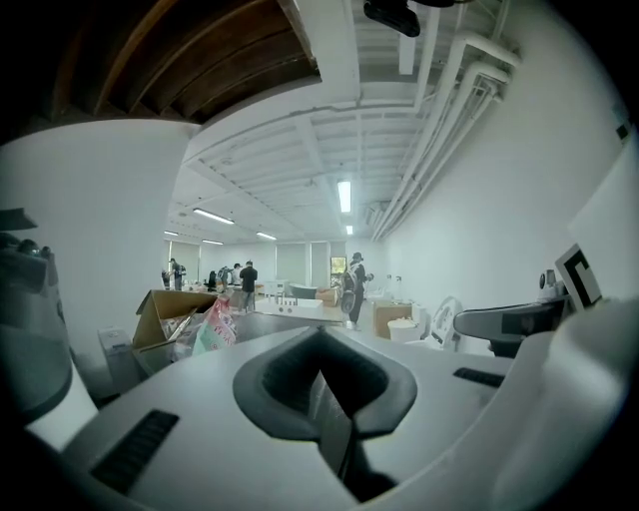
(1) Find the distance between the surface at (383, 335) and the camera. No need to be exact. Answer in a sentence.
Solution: Relative to the camera, the surface at (383, 335) sits at a depth of 2.6 meters.
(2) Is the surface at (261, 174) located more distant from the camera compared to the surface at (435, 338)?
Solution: yes
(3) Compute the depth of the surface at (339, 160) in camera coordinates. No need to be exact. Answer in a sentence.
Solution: The camera sees the surface at (339, 160) at a depth of 2.0 meters.
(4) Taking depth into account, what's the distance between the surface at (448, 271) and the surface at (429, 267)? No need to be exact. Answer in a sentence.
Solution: From the surface at (448, 271) to the surface at (429, 267) it is 0.6 meters.
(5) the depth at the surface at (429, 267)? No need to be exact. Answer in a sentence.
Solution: The surface at (429, 267) has a depth from the camera of 2.2 meters.
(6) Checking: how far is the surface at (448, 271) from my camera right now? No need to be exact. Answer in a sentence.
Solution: The depth at the surface at (448, 271) is 1.7 meters.
